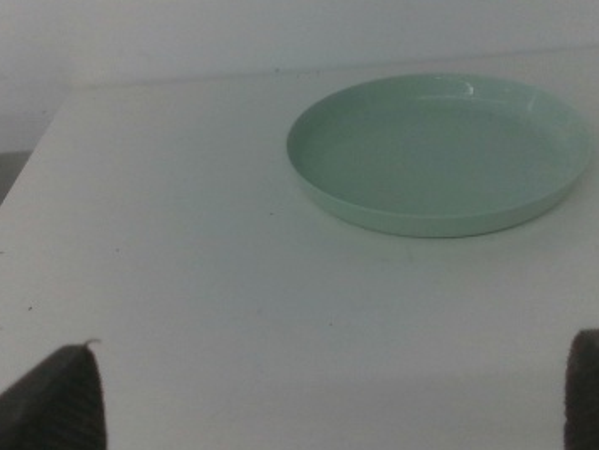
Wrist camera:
Roughly how far is point (x=170, y=153) from point (x=133, y=272) in the actual scene in inches? Answer: 5.3
Estimate how far from the lens point (x=537, y=432) is. Use inches. Answer: 11.6
I'm wondering how far point (x=537, y=432) is from point (x=51, y=220). Use inches. Answer: 11.9
What distance is there between point (x=421, y=88) and point (x=289, y=371) in inches? Answer: 10.8
If I'm looking through this camera, how far away is point (x=51, y=220) in inches? Answer: 18.1
What's the distance to point (x=170, y=153) from the camera position in inches? Answer: 20.4
Estimate the camera's range to point (x=421, y=88). Use inches. Answer: 21.1
Point (x=133, y=272) or point (x=289, y=371): which one is nearer the camera? Answer: point (x=289, y=371)
